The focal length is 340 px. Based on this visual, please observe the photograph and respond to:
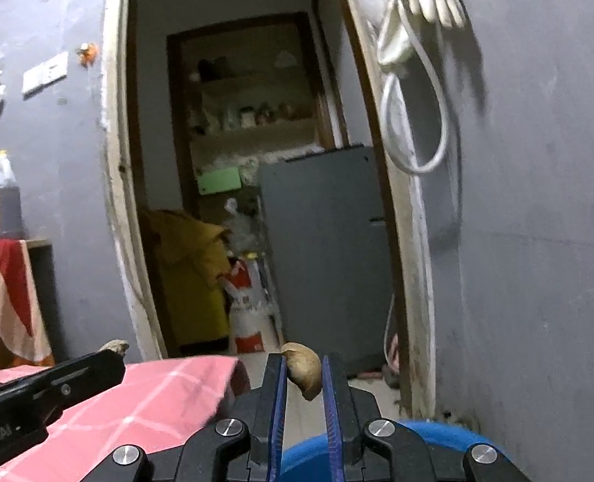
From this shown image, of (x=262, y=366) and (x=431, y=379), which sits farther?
(x=262, y=366)

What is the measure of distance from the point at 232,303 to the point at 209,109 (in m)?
1.23

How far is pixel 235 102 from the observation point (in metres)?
2.02

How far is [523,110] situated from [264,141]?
173.1cm

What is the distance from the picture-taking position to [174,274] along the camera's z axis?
1659 mm

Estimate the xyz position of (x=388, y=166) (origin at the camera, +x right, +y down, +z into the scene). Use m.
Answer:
(0.234, -0.197, 0.833)

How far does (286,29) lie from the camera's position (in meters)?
1.99

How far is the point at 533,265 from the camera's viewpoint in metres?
0.51

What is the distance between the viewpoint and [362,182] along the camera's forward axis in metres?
1.18

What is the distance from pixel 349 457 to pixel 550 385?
641mm

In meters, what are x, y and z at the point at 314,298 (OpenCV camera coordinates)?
(0.060, 0.202, 1.166)

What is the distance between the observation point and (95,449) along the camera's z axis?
197mm

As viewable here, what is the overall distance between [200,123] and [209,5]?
87.6cm

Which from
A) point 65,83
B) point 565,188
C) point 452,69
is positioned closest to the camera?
point 565,188

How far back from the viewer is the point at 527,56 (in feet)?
1.33

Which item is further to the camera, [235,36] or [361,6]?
[235,36]

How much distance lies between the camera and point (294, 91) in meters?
2.02
